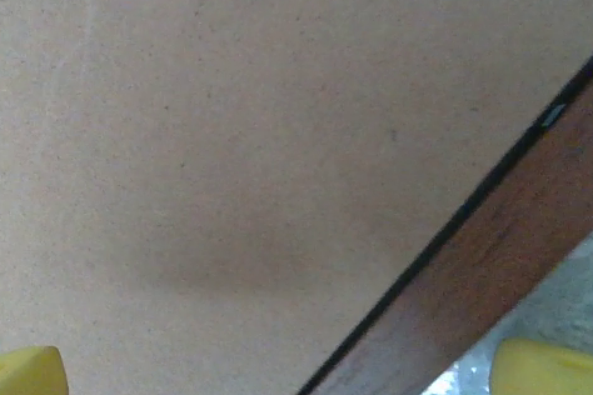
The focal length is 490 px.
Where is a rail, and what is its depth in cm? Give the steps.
Location: (497, 256)
Opposite edges: (447, 227), (524, 294)
Apparent size = √((524 - 447)² + (294 - 227)²) = 102 px
Physical size ≈ 1.9 cm
Depth = focal length · physical size / apparent size = 490 · 1.9 / 102 = 9.1 cm
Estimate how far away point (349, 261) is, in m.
0.104
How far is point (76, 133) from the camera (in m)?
0.123
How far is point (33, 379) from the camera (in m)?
0.083
